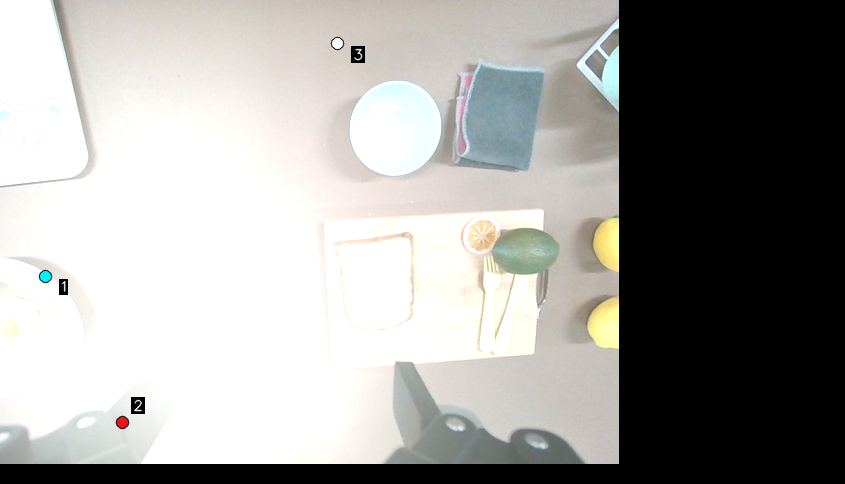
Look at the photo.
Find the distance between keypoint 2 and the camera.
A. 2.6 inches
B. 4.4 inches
B.
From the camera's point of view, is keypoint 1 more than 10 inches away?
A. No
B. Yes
B.
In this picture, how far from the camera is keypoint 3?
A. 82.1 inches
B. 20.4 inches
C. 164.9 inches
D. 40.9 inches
B.
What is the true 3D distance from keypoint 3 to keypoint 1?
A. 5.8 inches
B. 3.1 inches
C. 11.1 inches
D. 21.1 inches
D.
